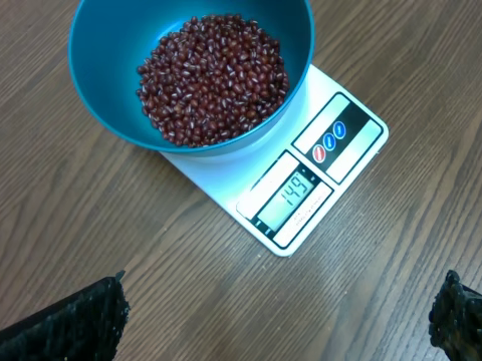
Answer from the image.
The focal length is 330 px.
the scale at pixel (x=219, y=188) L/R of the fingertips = left
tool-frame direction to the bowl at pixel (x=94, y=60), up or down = up
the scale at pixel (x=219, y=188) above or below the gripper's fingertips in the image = above
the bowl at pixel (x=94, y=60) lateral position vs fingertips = 13.9 cm left
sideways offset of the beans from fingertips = 5.6 cm left
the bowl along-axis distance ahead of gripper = 18.0 cm
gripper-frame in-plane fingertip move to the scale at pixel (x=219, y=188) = 5.6 cm left, then 5.5 cm down
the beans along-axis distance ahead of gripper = 20.1 cm
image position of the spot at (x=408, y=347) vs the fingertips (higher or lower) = lower
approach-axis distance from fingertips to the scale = 17.7 cm
